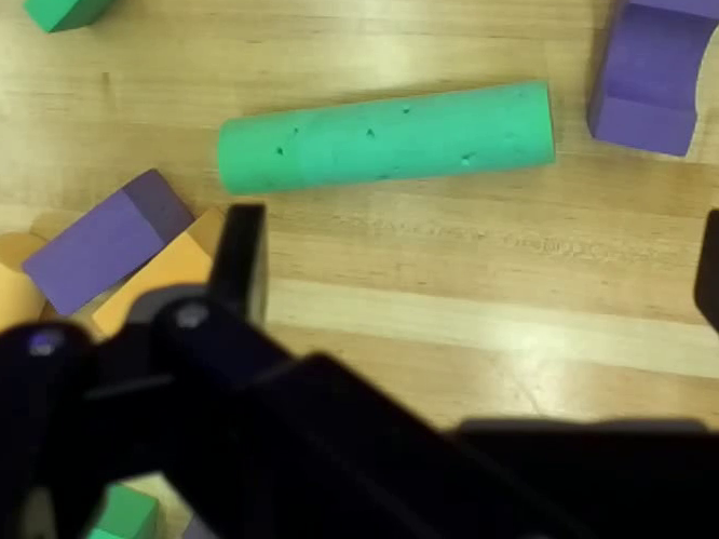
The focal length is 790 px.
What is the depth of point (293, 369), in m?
0.094
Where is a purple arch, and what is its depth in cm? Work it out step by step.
Location: (664, 54)
Edges: (604, 37), (701, 65)
Span in pixels = √((701 - 604)² + (65 - 37)²) = 101 px
True span ≈ 4.1 cm
Distance = focal length × true span / span in pixels = 790 × 4.1 / 101 = 32.1 cm
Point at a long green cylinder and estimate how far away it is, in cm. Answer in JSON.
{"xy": [389, 138], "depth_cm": 35.4}
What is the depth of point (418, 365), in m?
0.416
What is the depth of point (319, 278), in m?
0.416
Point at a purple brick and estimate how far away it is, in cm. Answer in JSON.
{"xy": [108, 241], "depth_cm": 39.6}
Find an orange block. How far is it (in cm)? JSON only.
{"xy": [167, 273], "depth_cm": 39.2}
